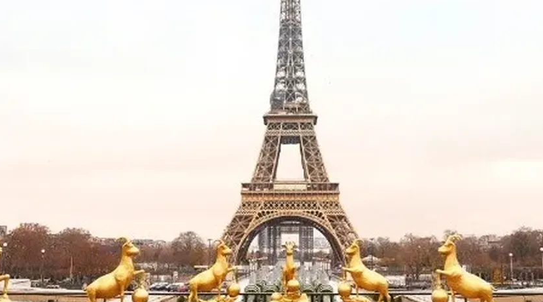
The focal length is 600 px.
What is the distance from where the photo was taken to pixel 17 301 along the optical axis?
26851mm

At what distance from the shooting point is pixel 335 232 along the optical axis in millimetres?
58121

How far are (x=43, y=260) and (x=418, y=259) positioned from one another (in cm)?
4797

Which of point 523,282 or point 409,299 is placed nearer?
point 409,299

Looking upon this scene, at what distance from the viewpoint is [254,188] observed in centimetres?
6113

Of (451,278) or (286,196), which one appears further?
(286,196)

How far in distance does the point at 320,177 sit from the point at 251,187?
7.68 metres

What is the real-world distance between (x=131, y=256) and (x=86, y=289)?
3.36 ft

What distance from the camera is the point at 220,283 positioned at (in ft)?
45.5

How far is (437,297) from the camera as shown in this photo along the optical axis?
1059 centimetres

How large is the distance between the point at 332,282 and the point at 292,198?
33.2 feet

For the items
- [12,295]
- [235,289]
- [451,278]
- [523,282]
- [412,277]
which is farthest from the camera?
[412,277]

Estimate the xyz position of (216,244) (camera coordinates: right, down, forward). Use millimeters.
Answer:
(-1317, 2269, 14687)

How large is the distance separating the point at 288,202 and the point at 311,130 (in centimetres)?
1017

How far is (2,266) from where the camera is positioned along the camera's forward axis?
79429 millimetres

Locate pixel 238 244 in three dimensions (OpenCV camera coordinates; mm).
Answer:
(-3113, 8851, 57613)

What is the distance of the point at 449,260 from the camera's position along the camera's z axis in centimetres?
1075

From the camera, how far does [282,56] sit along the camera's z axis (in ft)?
241

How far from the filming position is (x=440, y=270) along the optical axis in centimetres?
1061

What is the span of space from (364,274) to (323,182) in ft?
162

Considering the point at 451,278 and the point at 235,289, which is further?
the point at 235,289

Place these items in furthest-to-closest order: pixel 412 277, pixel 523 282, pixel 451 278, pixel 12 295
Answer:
pixel 412 277 > pixel 523 282 > pixel 12 295 > pixel 451 278

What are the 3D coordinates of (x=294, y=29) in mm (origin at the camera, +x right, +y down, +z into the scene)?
(2858, -15201, 74398)
